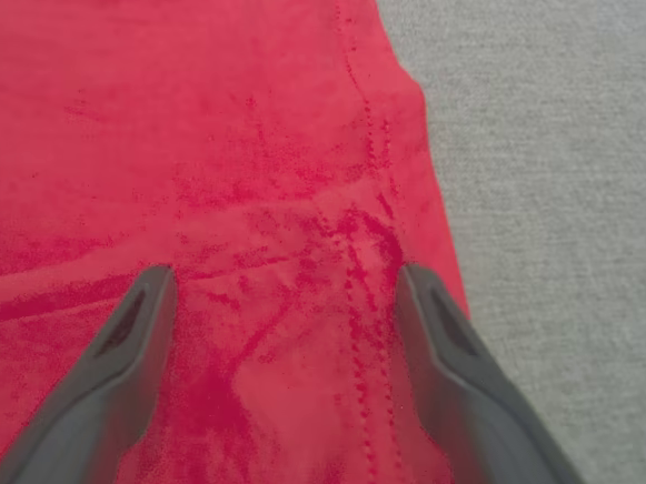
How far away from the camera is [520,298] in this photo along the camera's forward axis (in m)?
0.127

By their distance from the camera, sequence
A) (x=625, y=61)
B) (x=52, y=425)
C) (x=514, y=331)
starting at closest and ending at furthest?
(x=52, y=425) → (x=514, y=331) → (x=625, y=61)

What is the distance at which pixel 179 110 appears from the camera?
0.485 feet

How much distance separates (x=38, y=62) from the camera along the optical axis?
0.152 meters

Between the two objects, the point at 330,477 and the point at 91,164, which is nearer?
the point at 330,477

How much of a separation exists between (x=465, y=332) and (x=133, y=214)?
3.08 inches

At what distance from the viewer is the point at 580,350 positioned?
0.123 metres

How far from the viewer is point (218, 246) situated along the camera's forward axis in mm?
119

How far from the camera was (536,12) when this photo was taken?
0.198 metres

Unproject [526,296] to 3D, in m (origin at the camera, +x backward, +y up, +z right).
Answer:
(-0.128, -0.012, 0.046)

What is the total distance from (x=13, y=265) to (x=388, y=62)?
0.116 metres

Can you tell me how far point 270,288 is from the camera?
116mm

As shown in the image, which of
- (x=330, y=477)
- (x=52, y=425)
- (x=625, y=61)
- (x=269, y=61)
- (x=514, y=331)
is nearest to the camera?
(x=52, y=425)

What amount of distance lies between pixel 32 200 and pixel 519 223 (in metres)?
0.118

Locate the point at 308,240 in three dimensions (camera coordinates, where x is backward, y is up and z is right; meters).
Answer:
(-0.122, 0.000, -0.003)

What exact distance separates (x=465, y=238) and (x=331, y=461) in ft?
0.207

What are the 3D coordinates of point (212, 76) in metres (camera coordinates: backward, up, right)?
(-0.157, 0.049, -0.032)

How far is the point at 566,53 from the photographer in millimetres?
184

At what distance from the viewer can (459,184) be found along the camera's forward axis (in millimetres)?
144

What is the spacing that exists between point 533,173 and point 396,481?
0.295 feet

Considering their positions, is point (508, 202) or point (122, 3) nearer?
point (508, 202)

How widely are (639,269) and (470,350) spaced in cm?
7.4
